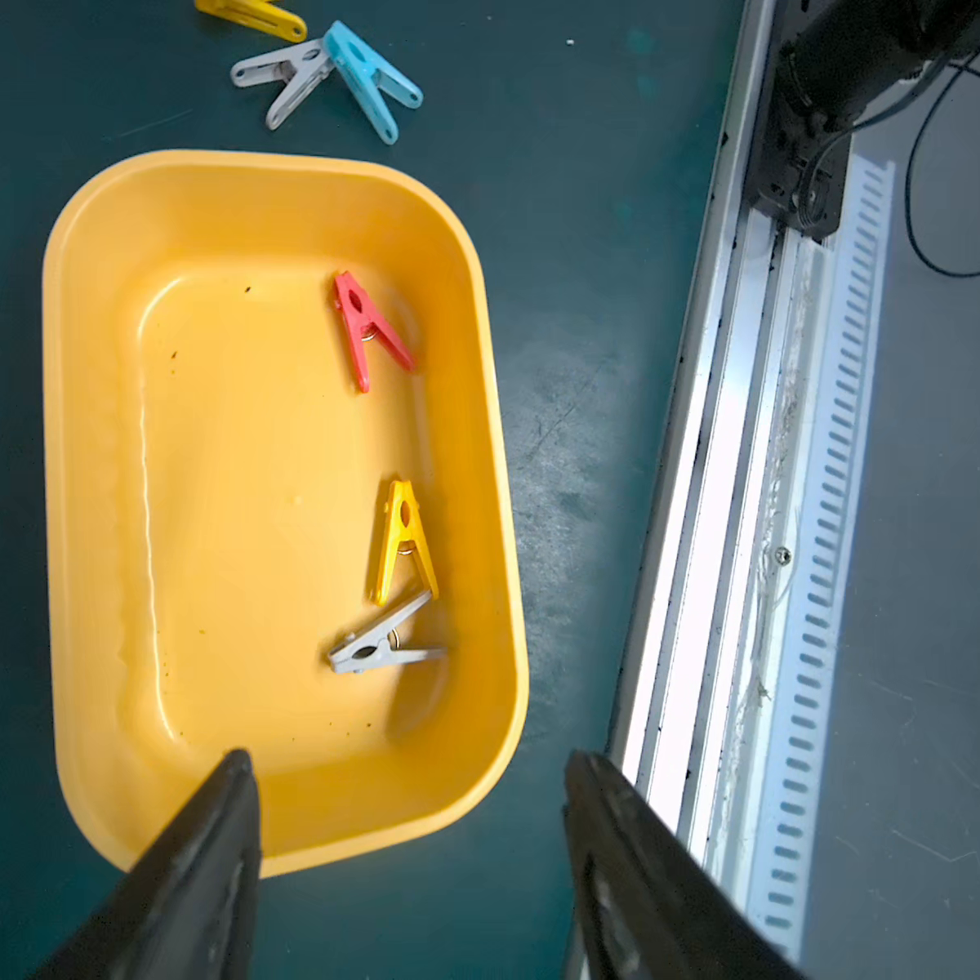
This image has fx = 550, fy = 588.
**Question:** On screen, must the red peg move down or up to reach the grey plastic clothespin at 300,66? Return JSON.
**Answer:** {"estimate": "up"}

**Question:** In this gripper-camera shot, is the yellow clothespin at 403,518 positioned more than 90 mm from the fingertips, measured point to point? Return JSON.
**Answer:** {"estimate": true}

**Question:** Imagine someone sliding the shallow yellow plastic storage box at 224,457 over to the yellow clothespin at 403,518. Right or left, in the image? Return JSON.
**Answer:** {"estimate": "right"}

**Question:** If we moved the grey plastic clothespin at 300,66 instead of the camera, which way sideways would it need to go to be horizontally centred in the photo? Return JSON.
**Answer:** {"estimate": "right"}

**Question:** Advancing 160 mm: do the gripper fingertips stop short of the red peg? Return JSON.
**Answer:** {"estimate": true}

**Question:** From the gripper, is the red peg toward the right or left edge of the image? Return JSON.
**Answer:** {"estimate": "left"}

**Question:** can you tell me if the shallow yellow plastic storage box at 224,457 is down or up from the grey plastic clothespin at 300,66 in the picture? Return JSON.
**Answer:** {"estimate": "down"}

